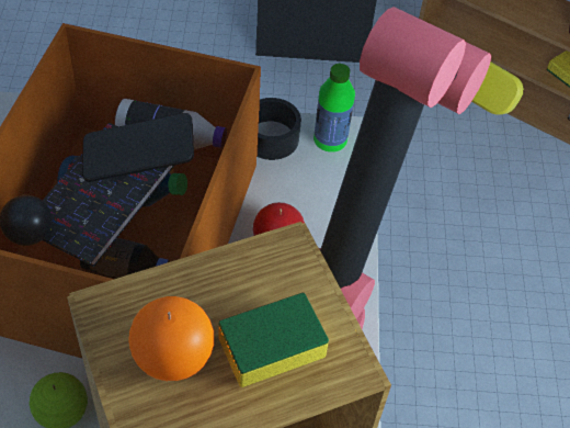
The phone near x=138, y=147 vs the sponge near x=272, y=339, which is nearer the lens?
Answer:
sponge
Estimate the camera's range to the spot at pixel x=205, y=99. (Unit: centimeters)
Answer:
137.8
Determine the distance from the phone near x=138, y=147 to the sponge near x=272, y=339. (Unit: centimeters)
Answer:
45.7
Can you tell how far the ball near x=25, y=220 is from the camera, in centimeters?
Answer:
116.2
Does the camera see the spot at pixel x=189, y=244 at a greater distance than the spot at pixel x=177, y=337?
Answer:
Yes
